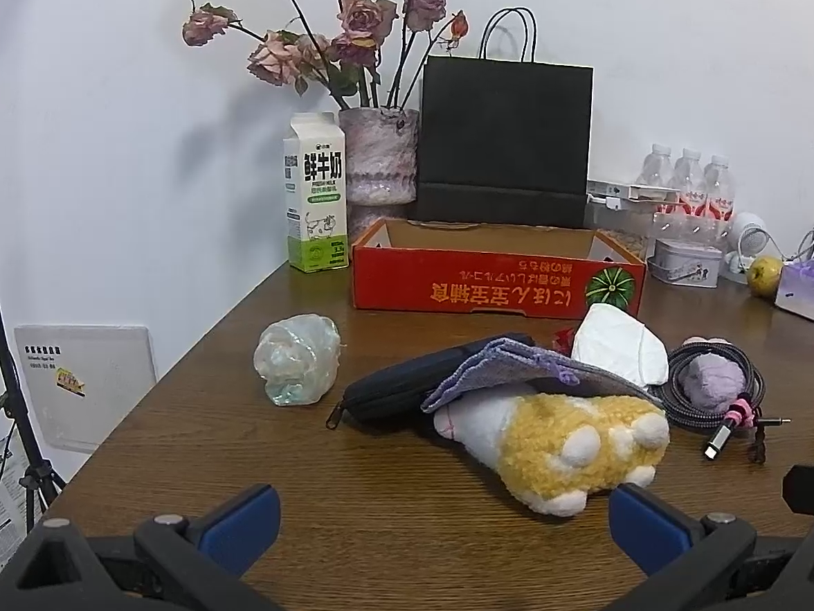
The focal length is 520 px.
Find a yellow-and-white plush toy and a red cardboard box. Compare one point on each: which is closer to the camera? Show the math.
Yellow-and-white plush toy: pixel (553, 450), depth ~ 24.6 cm
Red cardboard box: pixel (407, 266), depth ~ 55.1 cm
Depths: 24.6 < 55.1
Closer to the camera: yellow-and-white plush toy
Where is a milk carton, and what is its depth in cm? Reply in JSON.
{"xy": [315, 216], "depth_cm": 70.5}
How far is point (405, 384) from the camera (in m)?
0.328
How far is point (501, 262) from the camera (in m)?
0.547
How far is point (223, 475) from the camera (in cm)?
28.9
